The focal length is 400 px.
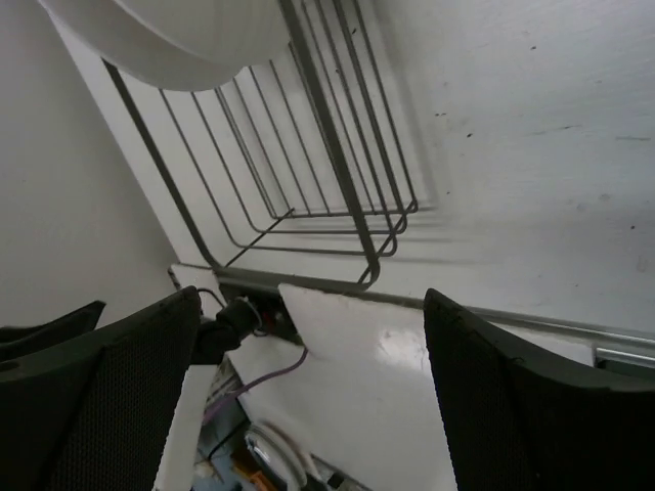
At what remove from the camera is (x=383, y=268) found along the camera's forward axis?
1.424ft

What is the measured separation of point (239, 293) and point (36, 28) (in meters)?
0.608

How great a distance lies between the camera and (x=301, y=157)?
431mm

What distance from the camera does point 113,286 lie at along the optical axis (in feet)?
2.761

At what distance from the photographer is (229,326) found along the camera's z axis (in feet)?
2.073

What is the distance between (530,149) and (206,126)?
1.309 ft

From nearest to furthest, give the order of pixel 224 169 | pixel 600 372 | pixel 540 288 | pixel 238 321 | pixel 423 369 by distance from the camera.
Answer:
pixel 600 372 < pixel 540 288 < pixel 423 369 < pixel 224 169 < pixel 238 321

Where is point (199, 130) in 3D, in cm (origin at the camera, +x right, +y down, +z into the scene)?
(-17.5, -16.5, 54.2)

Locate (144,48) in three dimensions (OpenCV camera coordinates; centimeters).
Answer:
(-11.3, -12.5, 24.5)

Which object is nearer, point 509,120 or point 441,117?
point 509,120

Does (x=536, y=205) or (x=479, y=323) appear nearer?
(x=479, y=323)

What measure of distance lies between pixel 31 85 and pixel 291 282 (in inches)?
24.11

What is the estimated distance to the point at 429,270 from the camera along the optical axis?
39.1 centimetres

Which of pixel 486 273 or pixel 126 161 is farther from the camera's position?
pixel 126 161

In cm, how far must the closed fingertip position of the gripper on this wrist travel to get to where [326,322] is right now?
42.2

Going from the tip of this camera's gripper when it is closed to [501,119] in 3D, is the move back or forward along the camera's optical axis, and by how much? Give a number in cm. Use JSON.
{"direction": "forward", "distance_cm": 12.5}

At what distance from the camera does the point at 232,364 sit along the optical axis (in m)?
0.968

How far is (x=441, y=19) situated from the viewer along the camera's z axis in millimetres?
267

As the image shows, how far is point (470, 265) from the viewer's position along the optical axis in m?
0.355

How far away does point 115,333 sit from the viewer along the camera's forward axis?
0.096 metres

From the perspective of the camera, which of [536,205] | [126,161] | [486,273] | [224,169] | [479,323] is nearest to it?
[479,323]

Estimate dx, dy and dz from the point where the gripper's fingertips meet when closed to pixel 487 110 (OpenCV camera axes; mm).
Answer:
(118, -115, 129)

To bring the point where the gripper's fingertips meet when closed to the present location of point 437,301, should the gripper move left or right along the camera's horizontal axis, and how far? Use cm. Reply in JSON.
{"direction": "right", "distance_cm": 4.2}

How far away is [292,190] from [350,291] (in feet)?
0.462

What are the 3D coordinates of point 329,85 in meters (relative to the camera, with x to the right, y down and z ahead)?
(0.001, -0.149, 0.357)

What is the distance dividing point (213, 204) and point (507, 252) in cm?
43.7

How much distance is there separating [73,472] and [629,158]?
0.973 feet
